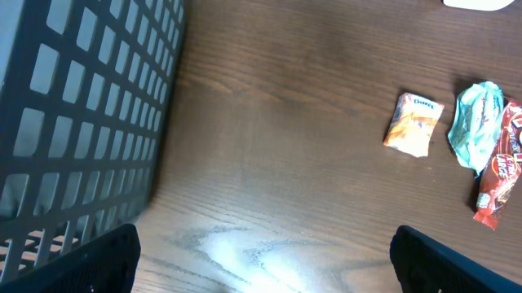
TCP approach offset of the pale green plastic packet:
0.23m
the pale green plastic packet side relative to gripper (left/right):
right
